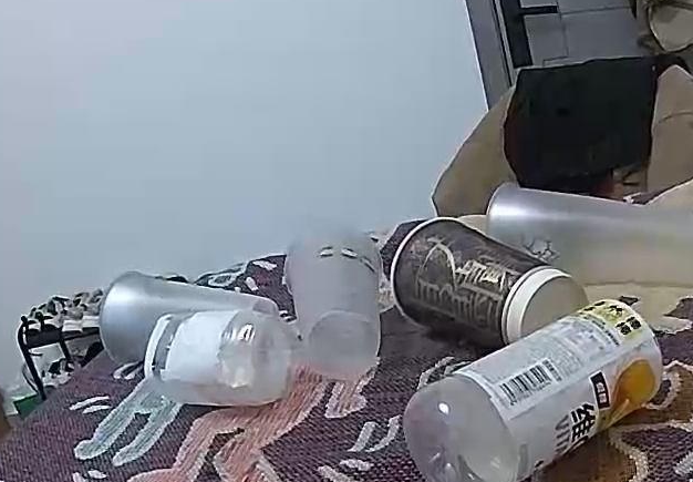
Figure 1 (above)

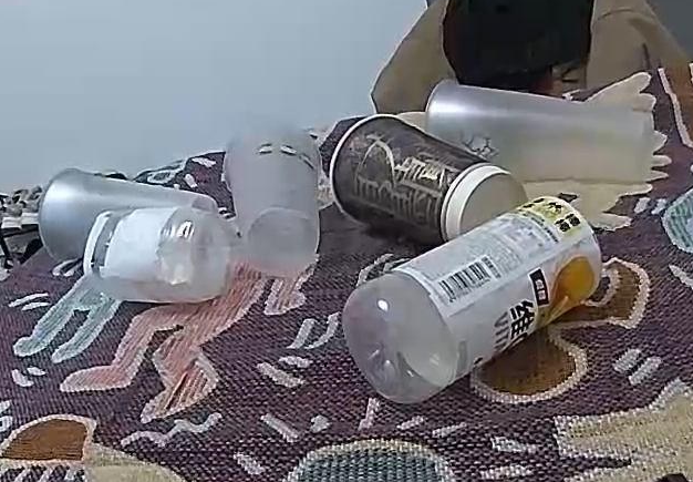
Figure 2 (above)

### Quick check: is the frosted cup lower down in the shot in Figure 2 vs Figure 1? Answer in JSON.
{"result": "no"}

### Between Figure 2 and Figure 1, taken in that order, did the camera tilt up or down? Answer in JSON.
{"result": "up"}

